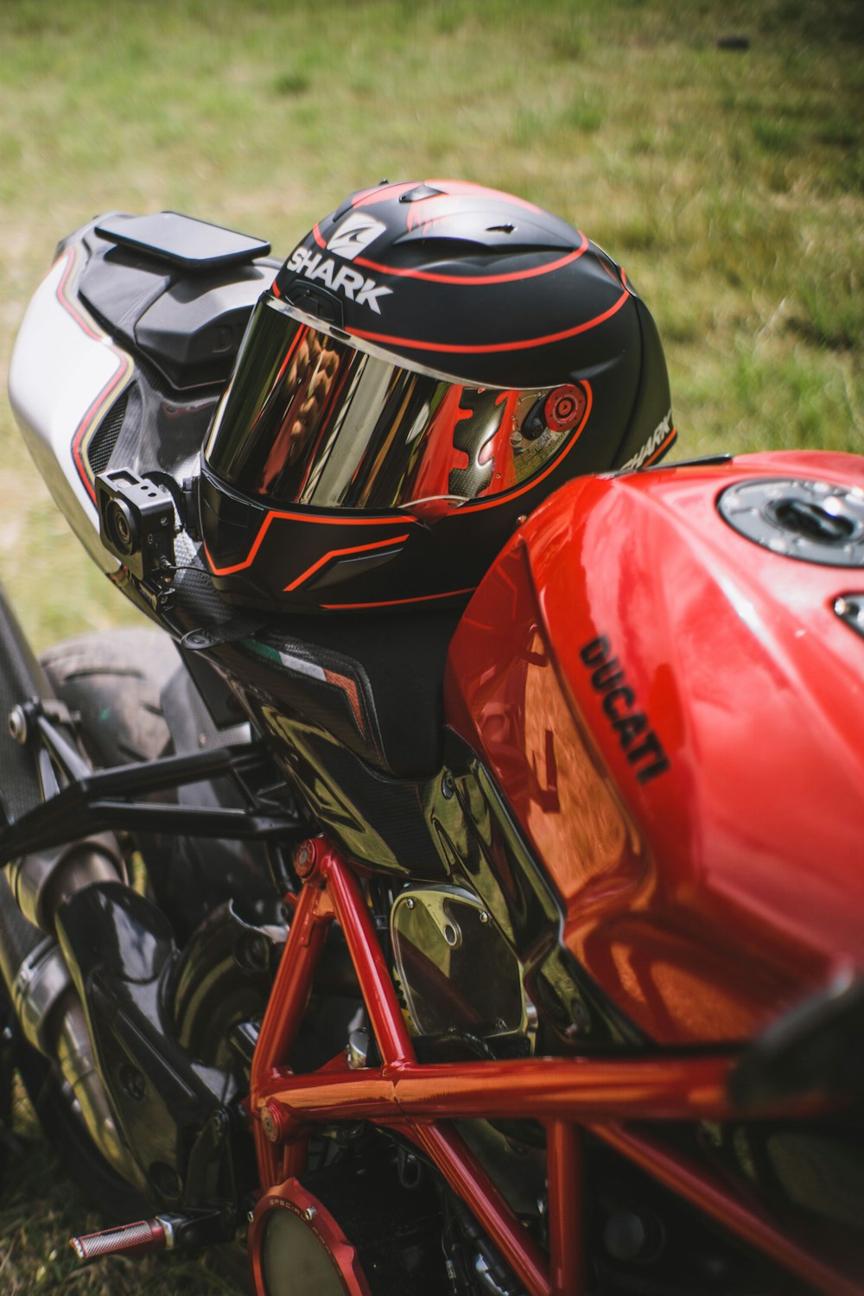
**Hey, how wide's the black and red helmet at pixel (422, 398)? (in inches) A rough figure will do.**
9 inches

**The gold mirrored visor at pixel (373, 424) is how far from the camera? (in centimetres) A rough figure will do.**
Close to 118 centimetres.

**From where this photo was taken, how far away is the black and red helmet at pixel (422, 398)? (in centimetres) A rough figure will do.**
Roughly 117 centimetres from the viewpoint.

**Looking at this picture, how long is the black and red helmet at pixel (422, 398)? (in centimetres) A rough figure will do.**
I make the black and red helmet at pixel (422, 398) about 33 centimetres.

